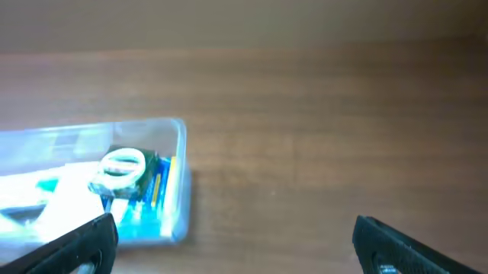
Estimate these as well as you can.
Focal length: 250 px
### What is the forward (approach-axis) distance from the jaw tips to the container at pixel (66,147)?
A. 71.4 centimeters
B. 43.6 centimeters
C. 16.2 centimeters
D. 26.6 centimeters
D

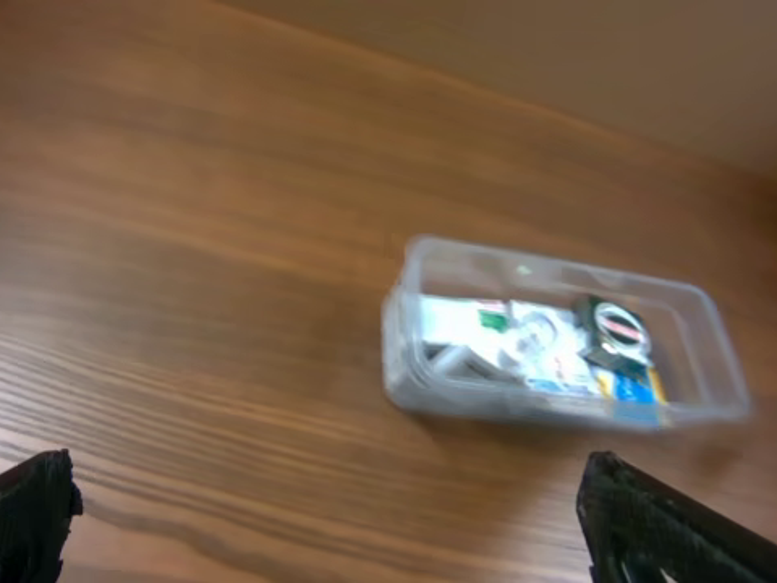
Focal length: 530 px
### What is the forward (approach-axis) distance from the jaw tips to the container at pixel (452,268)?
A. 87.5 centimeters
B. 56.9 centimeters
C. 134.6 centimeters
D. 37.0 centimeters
D

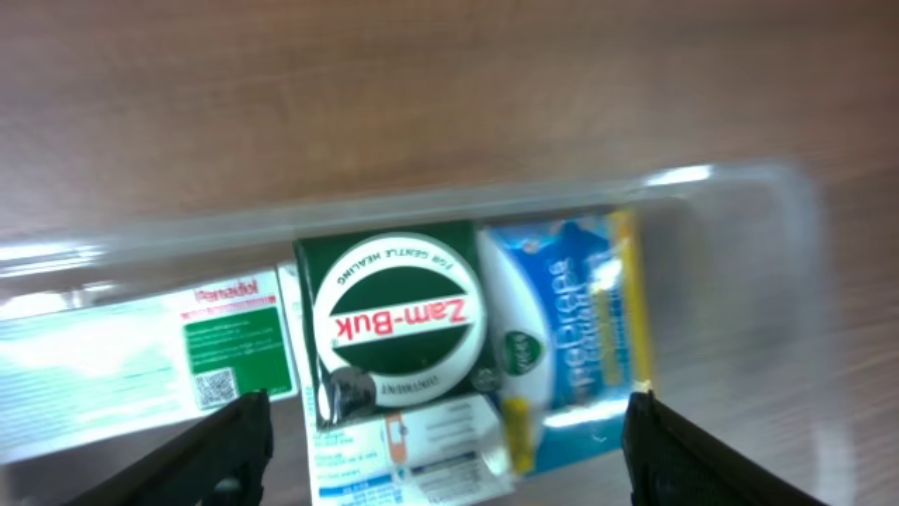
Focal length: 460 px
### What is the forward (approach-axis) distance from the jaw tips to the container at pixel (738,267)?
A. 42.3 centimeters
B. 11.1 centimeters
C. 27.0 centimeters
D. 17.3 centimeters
D

